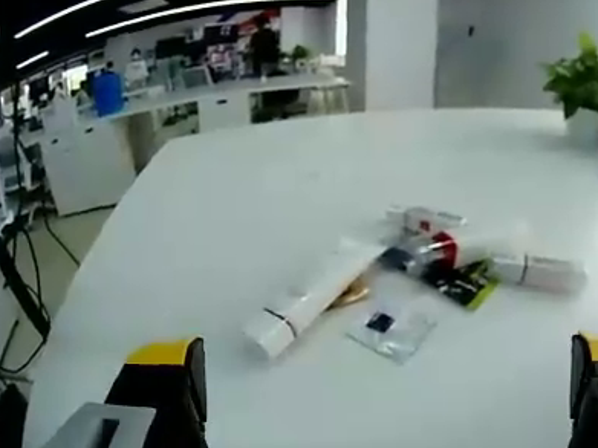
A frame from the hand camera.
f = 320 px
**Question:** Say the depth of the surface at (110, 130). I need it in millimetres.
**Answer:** 2234

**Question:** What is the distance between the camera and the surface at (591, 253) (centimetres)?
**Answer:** 31.2

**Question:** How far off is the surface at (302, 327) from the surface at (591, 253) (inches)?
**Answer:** 15.8

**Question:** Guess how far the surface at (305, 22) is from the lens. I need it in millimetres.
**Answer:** 4992

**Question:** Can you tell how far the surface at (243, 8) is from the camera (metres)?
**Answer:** 4.877

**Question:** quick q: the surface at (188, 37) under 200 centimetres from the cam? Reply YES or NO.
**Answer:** NO

